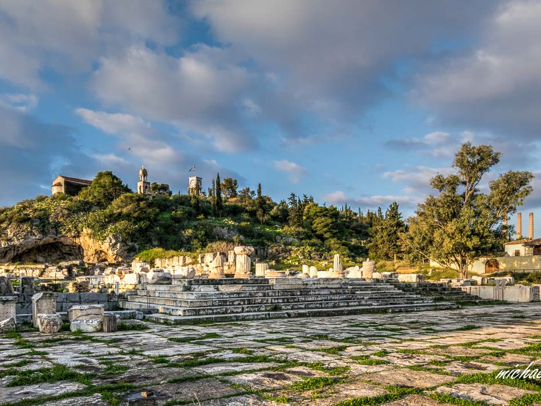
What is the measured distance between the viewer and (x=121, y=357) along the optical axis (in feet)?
19.4

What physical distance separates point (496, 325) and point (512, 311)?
4413mm

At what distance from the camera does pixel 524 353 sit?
589 cm

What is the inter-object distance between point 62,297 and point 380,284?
10766mm

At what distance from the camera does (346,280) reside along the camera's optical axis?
1668 centimetres

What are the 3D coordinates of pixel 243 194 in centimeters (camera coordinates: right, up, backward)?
(-464, 152, -7747)

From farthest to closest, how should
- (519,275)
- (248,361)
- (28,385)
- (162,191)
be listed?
1. (162,191)
2. (519,275)
3. (248,361)
4. (28,385)

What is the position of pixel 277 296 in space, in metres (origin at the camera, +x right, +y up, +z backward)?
(0.23, -2.80, -13.19)

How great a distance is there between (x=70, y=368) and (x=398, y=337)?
519 cm

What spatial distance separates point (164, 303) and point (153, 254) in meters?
32.3

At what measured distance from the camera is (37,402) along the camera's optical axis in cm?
391

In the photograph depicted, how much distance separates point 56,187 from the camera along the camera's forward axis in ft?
207

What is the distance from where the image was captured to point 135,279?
55.9 ft

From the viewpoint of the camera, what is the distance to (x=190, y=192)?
259ft

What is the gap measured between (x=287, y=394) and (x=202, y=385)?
893 millimetres

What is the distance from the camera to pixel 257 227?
59.3 m

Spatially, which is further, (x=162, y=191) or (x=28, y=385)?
(x=162, y=191)

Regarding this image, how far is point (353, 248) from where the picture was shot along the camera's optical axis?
182 ft

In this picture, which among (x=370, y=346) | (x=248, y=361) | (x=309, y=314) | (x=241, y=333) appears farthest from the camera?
(x=309, y=314)

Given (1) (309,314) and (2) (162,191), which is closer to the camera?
(1) (309,314)

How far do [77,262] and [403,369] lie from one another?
43.9 meters

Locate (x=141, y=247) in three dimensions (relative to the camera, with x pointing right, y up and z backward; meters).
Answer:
(-14.24, -4.96, -49.30)

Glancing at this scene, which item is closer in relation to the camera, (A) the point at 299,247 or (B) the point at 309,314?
(B) the point at 309,314
